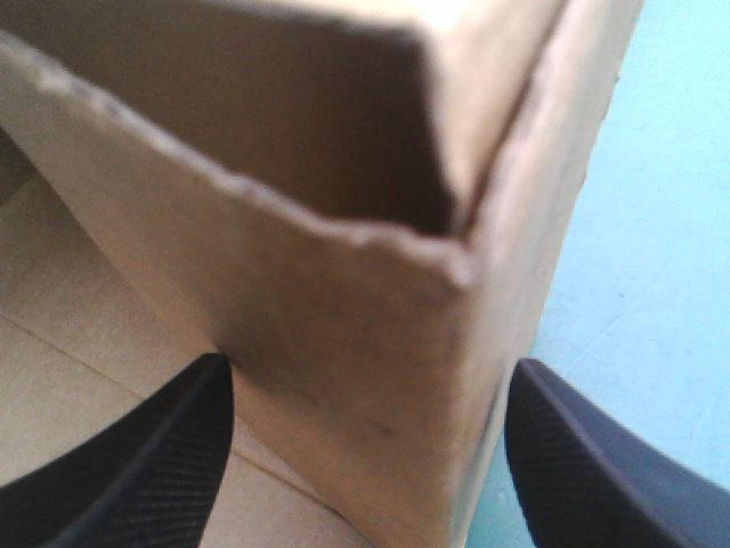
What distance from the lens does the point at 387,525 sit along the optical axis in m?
0.16

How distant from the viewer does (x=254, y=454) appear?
0.22 meters

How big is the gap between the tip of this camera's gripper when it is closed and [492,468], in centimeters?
10.3

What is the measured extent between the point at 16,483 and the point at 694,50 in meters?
0.33

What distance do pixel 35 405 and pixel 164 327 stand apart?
6.0cm

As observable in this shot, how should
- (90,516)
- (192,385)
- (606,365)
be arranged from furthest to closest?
1. (606,365)
2. (192,385)
3. (90,516)

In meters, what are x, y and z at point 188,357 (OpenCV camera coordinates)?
(-0.075, 0.047, 0.242)

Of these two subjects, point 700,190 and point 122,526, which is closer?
point 122,526

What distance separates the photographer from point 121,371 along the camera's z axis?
0.24 m

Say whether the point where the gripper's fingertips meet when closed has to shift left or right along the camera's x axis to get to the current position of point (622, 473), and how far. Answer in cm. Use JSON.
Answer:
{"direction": "right", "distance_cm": 3.4}

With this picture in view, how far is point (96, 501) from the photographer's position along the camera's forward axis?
6.7cm

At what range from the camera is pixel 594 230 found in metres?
0.24

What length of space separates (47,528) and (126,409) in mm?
189

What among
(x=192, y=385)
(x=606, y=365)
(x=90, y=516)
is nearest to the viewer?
(x=90, y=516)

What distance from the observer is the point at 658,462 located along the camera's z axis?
0.08 m

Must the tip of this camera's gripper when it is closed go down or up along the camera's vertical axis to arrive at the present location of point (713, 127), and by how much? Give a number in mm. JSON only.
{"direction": "up", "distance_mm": 88}

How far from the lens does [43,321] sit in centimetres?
26.0

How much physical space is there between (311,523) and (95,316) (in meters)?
0.14

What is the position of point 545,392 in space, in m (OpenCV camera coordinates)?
(0.033, 0.026, 0.101)

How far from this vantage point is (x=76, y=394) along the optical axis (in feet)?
0.79

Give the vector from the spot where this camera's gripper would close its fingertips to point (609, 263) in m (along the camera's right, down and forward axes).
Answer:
(0.101, -0.026, 0.113)

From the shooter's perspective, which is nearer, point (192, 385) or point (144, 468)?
point (144, 468)

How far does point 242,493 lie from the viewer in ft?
0.69

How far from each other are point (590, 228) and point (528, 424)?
0.520 feet

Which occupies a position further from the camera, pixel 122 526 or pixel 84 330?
pixel 84 330

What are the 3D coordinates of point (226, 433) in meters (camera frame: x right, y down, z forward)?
(-0.028, 0.038, 0.116)

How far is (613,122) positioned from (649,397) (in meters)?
0.13
